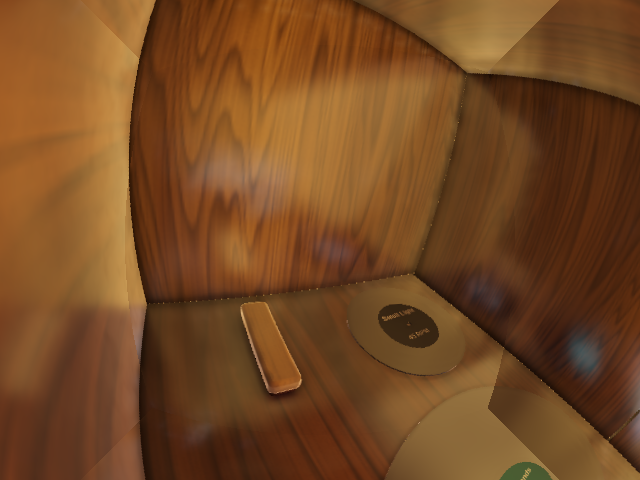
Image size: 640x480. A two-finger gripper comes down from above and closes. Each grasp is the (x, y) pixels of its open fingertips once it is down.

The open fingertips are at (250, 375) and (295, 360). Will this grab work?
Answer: Yes

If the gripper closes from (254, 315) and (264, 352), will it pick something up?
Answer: No

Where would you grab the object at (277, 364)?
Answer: [[240, 354], [290, 346]]

